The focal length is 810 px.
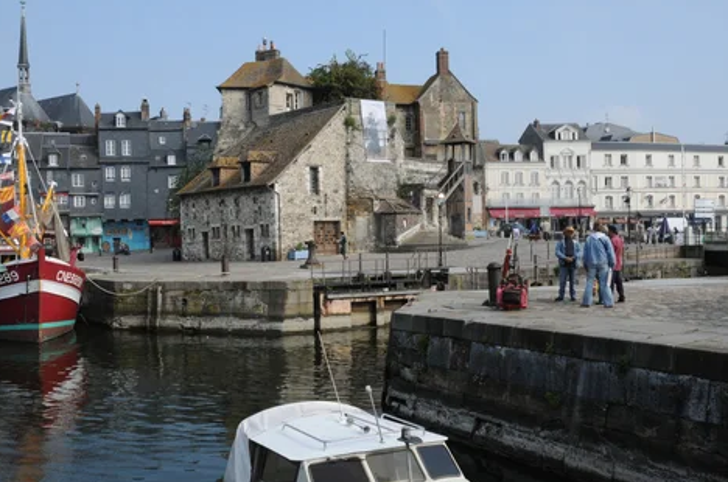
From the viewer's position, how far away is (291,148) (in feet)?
162

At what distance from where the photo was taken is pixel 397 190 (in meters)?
54.4

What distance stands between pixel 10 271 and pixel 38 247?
5.68 feet

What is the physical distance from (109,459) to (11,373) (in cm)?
1121

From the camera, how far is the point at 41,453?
15.3 metres

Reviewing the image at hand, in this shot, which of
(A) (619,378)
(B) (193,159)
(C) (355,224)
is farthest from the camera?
(B) (193,159)

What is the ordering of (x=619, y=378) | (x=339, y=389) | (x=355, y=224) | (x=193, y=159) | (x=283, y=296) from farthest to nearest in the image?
1. (x=193, y=159)
2. (x=355, y=224)
3. (x=283, y=296)
4. (x=339, y=389)
5. (x=619, y=378)

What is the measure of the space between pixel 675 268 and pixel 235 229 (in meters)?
25.0

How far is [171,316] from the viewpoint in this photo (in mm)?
31516

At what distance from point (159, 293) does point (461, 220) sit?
29.6 meters

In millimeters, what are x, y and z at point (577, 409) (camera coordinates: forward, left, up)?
(12953, -3384, -2674)

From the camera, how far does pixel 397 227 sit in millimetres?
50814

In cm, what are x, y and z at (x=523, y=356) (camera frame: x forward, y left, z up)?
(1426, -278, -203)

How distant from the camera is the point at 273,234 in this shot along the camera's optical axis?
46.5 metres

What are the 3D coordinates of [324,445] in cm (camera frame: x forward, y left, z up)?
(892, 44, -226)

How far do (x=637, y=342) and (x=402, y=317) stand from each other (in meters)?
6.40

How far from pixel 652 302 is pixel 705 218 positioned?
4406cm

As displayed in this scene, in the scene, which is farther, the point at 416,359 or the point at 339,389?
the point at 339,389

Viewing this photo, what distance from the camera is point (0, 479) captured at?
44.8 ft

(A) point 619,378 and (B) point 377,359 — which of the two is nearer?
(A) point 619,378

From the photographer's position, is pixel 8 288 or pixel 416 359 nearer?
pixel 416 359

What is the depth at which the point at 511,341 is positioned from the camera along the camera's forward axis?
14.6 meters

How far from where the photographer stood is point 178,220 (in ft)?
258
